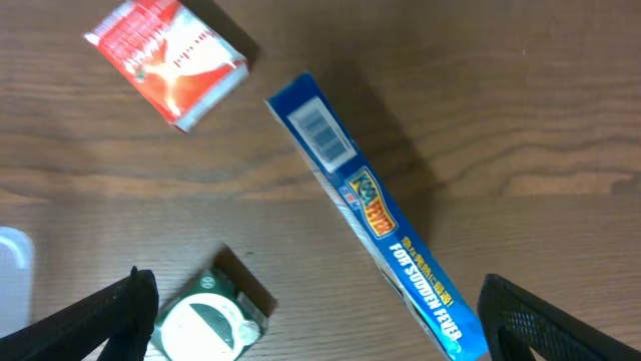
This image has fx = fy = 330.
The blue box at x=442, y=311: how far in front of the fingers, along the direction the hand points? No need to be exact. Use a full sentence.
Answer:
Measured along the approach axis, the fingertips are short of the blue box by 2 in.
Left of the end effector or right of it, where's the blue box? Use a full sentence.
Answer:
To reach the blue box, the hand has to go right.
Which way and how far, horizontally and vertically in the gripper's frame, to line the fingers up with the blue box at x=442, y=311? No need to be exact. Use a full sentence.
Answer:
Aligning the claw with the blue box at x=442, y=311 in the gripper's own frame takes 2 in to the right and 2 in down.
